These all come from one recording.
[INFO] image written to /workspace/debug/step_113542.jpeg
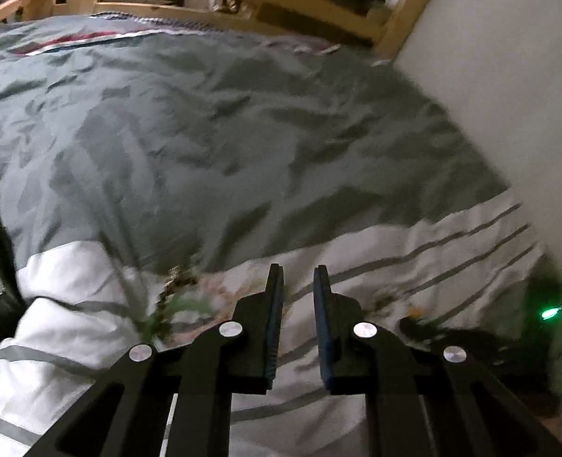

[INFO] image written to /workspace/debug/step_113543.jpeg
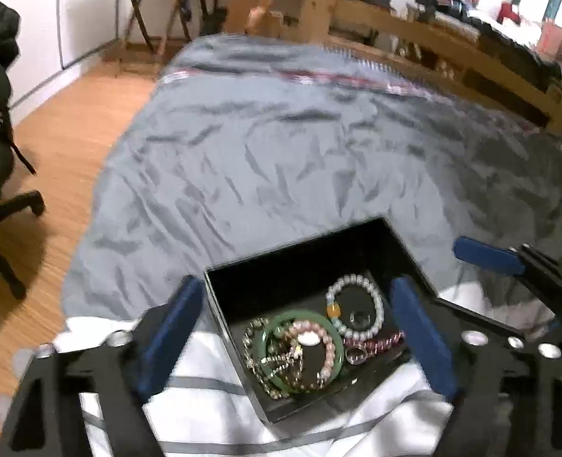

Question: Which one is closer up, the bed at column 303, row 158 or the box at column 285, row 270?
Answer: The box

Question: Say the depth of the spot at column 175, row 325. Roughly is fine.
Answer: 92 millimeters

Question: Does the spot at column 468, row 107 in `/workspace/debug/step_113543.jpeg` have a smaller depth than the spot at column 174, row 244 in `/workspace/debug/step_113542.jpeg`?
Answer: No

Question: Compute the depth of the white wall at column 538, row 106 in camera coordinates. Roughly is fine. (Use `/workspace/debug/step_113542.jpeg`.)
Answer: 515 millimeters

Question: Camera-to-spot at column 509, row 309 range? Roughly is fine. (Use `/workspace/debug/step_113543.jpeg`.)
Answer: 296 millimeters

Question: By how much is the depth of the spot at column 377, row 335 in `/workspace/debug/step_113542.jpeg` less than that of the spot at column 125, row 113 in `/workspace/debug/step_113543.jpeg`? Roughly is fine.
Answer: 1240 millimeters

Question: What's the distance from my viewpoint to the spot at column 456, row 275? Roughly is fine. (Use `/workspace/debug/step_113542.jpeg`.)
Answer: 374 millimeters

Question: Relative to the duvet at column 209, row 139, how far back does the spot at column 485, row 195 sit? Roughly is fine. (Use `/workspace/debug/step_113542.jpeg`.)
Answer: 153 millimeters

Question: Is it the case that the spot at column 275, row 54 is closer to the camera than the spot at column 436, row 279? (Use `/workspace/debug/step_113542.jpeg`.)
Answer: No

